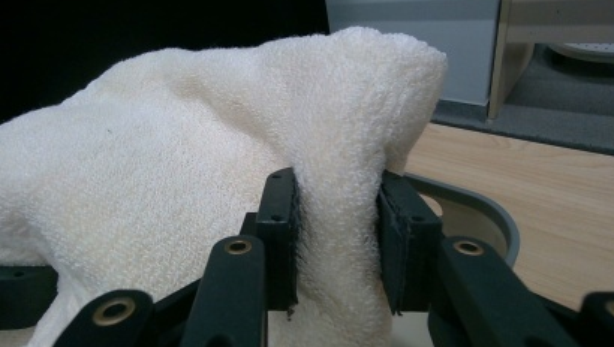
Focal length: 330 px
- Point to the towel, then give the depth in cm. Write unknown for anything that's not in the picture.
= (x=213, y=145), 12.9 cm
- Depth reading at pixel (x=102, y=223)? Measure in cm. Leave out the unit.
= 11.2
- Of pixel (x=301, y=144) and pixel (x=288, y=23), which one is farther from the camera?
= pixel (x=288, y=23)
